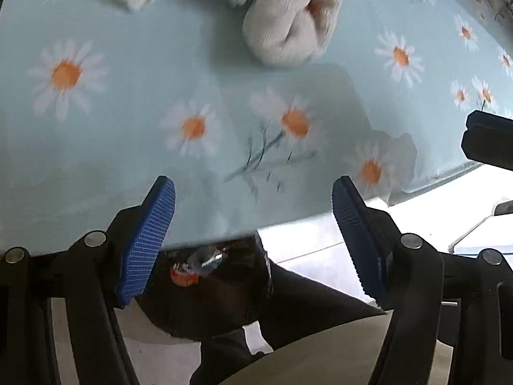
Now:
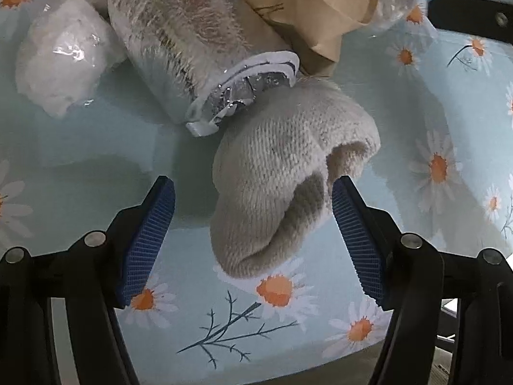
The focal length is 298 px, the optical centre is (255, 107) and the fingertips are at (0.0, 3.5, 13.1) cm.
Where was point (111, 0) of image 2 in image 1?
out of view
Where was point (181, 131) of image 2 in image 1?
[223, 7]
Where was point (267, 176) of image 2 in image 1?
[278, 1]
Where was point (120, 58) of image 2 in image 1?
out of view
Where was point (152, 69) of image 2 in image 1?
out of view
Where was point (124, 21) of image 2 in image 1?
out of view
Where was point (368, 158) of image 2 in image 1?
[337, 13]
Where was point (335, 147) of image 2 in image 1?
out of view
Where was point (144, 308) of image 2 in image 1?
[196, 137]
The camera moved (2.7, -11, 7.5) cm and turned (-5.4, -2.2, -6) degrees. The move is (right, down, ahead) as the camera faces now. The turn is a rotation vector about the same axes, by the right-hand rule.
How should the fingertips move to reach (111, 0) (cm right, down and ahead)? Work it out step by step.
Match in image 1: out of view, so can't triangulate
Estimated depth ~ 11.9 cm
Right of the camera ~ -6.7 cm
Down from the camera ~ -4.9 cm
From the fingertips = (right, down, depth) - fingertips = (-6.7, -4.9, 11.9) - (0.0, 3.5, 13.1) = (-6.7, -8.4, -1.2) cm
Between the fingers? no
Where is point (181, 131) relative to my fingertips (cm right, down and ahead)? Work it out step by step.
Match in image 1: (223, 7)
Lens distortion: small
Corrected for the turn = (223, 7) rotated by (5.4, 2.2, 6) degrees = (246, -27)
Disparity in y = -27 - 131 = -158 px
Pixels from centre = -27 - 107 = -134 px
Depth = (focal length * move down - pixels from centre * move ahead) / disparity = (298 * (-11) - (-134) * 7.5) / (-158) = (-3278 - (-1005)) / (-158) = -2273 / (-158) = 14.4 cm
Right of the camera = (x - centre x) * depth / focal length = (181 - 255) * 14.4 / 298 = -3.6 cm
Down from the camera = (y - centre y) * depth / focal length = (131 - 107) * 14.4 / 298 = 1.2 cm
From the fingertips = (right, down, depth) - fingertips = (-3.6, 1.2, 14.4) - (0.0, 3.5, 13.1) = (-3.6, -2.3, 1.3) cm
Between the fingers? no
